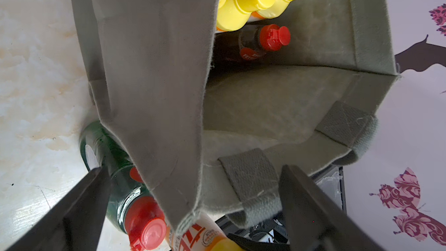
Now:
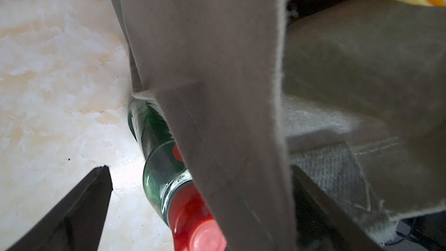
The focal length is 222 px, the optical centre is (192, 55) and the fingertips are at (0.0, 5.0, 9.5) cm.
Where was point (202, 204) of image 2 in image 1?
[150, 210]
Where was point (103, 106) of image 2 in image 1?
[56, 132]
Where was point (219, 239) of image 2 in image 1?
[161, 231]
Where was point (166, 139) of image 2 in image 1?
[124, 164]
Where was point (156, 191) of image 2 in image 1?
[115, 206]
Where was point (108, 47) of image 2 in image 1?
[68, 79]
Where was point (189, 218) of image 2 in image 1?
[141, 219]
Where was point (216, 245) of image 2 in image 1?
[158, 236]
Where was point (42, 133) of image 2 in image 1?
out of view
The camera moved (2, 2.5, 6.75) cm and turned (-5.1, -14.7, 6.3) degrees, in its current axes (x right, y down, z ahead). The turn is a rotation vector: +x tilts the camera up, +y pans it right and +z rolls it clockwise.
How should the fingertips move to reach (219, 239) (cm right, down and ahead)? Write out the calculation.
Same point in image 1: (161, 231)
Lens distortion: small, but non-square pixels can throw off triangulation
Estimated depth ≈ 11.1 cm
Right of the camera ≈ 1.3 cm
Down from the camera ≈ 8.7 cm
Offset = (right, down, depth) - fingertips = (1.3, 8.7, 11.1) - (0.0, 5.0, 9.5) = (1.3, 3.7, 1.6) cm
Between the fingers? no
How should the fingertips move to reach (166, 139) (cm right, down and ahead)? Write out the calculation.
Same point in image 1: (124, 164)
Lens distortion: small, but non-square pixels can throw off triangulation
Estimated depth ≈ 16.1 cm
Right of the camera ≈ -1.9 cm
Down from the camera ≈ 5.7 cm
Offset = (right, down, depth) - fingertips = (-1.9, 5.7, 16.1) - (0.0, 5.0, 9.5) = (-1.9, 0.7, 6.6) cm
Between the fingers? no
